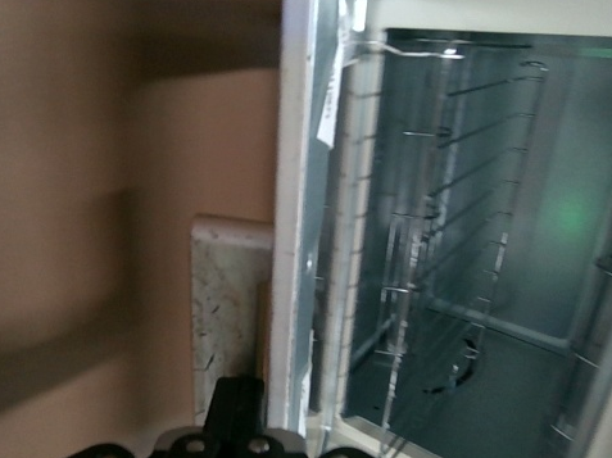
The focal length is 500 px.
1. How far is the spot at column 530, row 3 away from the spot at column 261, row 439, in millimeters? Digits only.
204
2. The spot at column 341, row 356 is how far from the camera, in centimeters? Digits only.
33.2
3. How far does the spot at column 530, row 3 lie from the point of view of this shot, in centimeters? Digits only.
21.2
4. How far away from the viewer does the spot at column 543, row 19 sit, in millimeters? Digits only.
211
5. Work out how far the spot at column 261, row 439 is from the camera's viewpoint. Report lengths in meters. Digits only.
0.109
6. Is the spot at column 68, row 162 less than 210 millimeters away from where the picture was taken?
yes
